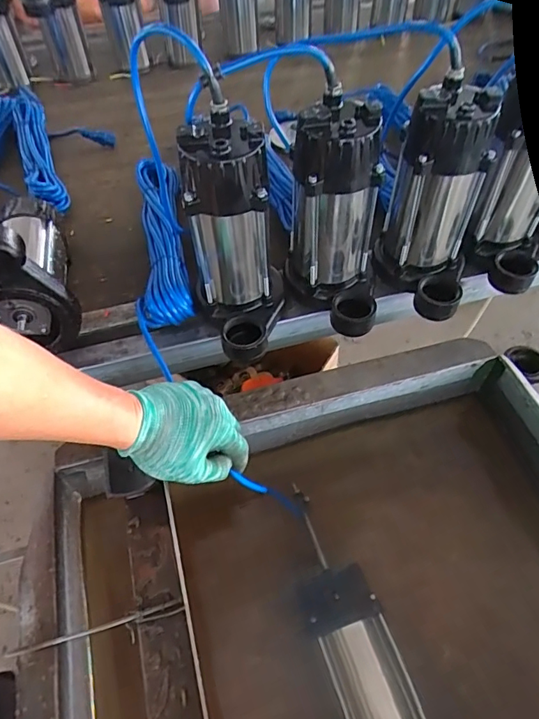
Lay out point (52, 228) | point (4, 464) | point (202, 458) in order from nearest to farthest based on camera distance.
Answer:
1. point (202, 458)
2. point (52, 228)
3. point (4, 464)

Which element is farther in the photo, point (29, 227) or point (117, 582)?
point (29, 227)

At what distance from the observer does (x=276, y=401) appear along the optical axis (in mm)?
563

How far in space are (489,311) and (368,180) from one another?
1385mm

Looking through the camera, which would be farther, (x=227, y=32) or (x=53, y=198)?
(x=227, y=32)

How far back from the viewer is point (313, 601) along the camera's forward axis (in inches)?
21.75

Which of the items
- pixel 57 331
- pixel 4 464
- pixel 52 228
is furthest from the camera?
pixel 4 464

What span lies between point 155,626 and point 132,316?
38.5 centimetres

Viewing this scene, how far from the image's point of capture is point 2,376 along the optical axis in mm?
307

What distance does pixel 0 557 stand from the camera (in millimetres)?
1078

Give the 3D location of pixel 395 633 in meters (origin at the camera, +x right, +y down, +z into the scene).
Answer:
(0.152, 0.331, 0.566)

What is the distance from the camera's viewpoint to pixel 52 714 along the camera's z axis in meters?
0.382

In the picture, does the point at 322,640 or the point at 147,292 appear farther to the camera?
the point at 147,292

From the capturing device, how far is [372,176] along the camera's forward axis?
1.652 ft

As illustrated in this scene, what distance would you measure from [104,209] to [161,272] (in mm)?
269

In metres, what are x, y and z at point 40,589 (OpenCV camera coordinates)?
(-0.216, 0.217, 0.442)

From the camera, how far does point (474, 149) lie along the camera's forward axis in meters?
0.505

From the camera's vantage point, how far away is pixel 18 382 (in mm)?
318

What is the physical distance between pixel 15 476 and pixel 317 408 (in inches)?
46.29

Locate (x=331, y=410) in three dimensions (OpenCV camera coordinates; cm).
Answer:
(7.8, 6.5, 58.9)

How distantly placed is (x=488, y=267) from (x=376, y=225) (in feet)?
0.563

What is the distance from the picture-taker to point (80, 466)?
522 millimetres

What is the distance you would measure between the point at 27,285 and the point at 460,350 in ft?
1.738
